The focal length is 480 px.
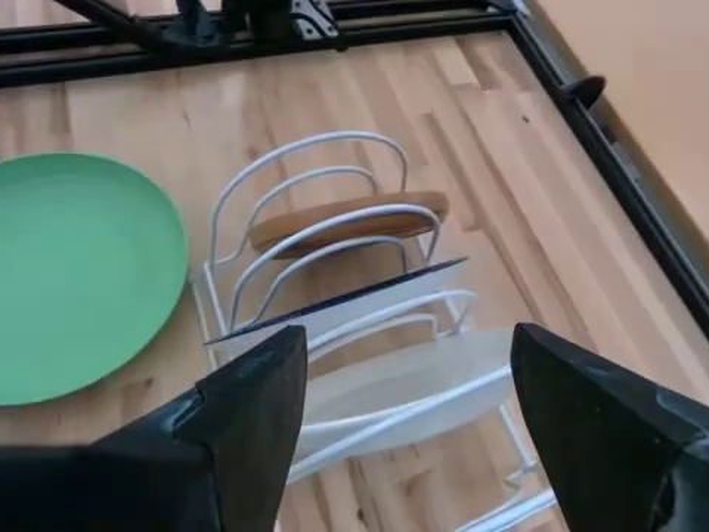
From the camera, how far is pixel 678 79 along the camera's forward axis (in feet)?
2.403

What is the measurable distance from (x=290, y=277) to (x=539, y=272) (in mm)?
284

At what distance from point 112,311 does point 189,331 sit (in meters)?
0.072

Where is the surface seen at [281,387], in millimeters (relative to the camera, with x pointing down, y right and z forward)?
(21, -12, 82)

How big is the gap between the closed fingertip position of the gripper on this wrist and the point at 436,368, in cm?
38.6

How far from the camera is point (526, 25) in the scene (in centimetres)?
71.7

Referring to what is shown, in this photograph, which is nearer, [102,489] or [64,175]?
[102,489]

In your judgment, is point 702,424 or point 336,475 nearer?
point 702,424

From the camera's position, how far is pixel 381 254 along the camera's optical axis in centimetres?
52.9

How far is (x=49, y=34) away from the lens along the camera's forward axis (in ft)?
1.895

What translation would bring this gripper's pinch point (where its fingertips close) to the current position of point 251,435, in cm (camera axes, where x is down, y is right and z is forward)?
(0.6, -2.9, -4.0)

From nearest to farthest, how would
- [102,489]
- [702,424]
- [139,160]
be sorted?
[102,489] → [702,424] → [139,160]

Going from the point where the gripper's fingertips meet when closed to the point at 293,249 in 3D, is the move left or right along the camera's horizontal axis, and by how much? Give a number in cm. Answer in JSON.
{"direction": "left", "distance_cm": 6.1}

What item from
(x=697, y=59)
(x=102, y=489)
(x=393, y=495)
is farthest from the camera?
(x=697, y=59)

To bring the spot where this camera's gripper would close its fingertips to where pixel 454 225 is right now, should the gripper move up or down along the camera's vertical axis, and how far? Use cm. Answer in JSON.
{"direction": "up", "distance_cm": 6.6}

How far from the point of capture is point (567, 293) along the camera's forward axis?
535mm

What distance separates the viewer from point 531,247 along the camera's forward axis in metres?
0.557

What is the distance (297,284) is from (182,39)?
34.3 centimetres

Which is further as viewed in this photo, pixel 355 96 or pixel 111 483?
pixel 355 96

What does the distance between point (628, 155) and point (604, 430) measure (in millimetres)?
713

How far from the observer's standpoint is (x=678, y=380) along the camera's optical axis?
0.504 m

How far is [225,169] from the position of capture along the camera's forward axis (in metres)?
0.555

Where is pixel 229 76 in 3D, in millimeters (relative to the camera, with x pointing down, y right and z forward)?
(-244, -160, 617)

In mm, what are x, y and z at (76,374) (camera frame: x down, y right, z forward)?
(94, -240, 418)

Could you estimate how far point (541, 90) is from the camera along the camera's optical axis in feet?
2.224

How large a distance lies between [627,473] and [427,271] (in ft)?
0.854

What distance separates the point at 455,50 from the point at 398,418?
61.6cm
